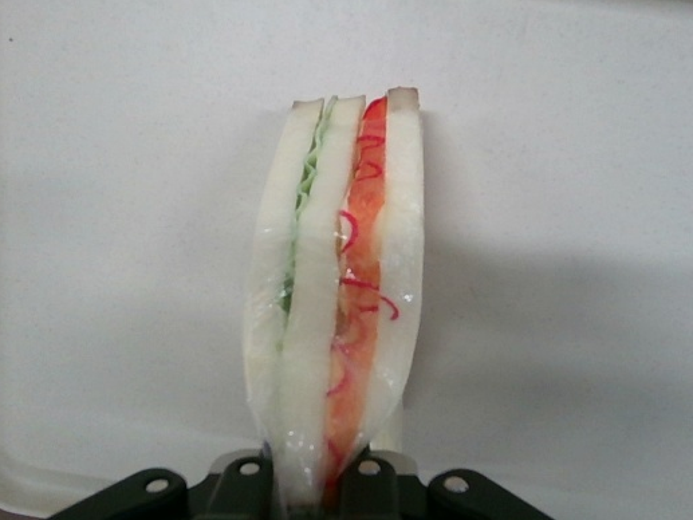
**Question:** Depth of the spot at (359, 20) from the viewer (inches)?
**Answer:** around 8.0 inches

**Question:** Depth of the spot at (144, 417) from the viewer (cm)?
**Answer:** around 25.0 centimeters

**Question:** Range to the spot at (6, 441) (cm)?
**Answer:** around 26.2 centimeters

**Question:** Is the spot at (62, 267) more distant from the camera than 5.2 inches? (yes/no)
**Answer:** yes

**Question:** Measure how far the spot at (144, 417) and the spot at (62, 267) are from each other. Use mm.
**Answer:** around 80 millimeters

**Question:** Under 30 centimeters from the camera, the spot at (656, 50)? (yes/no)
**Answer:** yes

